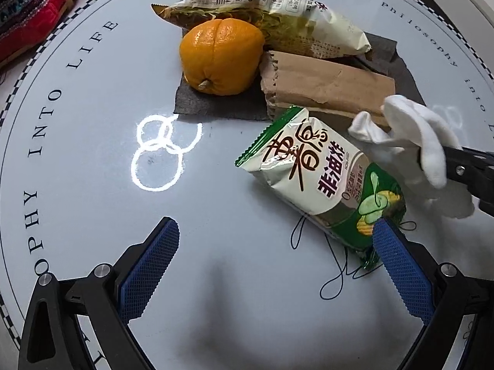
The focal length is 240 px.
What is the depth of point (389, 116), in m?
0.125
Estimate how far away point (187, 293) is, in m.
0.127
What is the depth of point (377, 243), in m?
0.100
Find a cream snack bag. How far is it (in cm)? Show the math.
Position in the image: (302, 159)
Edges: (304, 214), (357, 148)
Span in the image = √((357 − 304)² + (214 − 148)²) = 85 px
Physical span ≈ 4.8 cm
Distance = focal length × physical span ÷ span in the image = 240 × 4.8 ÷ 85 = 13.6 cm
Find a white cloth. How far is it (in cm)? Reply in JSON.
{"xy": [418, 128], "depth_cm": 10.7}
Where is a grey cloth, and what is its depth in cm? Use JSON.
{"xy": [249, 105], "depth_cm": 18.0}
